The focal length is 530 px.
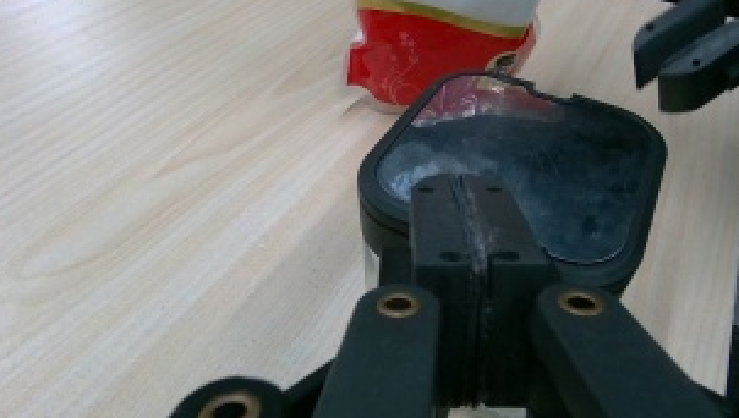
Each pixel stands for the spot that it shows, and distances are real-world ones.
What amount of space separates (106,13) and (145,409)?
0.31 metres

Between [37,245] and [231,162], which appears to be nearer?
[37,245]

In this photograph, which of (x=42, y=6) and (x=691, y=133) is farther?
(x=42, y=6)

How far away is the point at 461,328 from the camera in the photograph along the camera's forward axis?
0.08 metres

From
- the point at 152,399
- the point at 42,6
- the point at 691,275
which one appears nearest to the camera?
the point at 152,399

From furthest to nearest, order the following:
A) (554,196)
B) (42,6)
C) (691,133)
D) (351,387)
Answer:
(42,6), (691,133), (554,196), (351,387)

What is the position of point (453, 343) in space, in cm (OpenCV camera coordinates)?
(1.3, 2.0, 7.9)

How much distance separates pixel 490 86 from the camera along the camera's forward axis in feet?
0.54

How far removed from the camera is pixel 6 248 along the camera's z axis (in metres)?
0.24

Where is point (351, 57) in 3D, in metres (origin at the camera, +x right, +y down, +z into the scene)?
(-0.009, -0.081, 0.283)

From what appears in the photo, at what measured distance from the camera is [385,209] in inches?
4.58

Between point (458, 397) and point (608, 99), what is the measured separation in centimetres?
27.8

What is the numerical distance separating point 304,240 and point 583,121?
0.13 metres

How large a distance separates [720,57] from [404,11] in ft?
0.46

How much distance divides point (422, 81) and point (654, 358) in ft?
0.75

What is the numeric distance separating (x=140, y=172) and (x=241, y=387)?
231 mm

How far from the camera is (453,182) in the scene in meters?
0.11

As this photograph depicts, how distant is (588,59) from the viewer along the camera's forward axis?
339 mm

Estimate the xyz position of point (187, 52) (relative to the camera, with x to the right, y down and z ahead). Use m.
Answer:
(-0.117, -0.101, 0.348)

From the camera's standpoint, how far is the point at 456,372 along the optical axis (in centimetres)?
8.0

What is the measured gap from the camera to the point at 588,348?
0.202 ft

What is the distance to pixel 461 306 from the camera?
79mm

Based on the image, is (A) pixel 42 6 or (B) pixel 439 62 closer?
(B) pixel 439 62
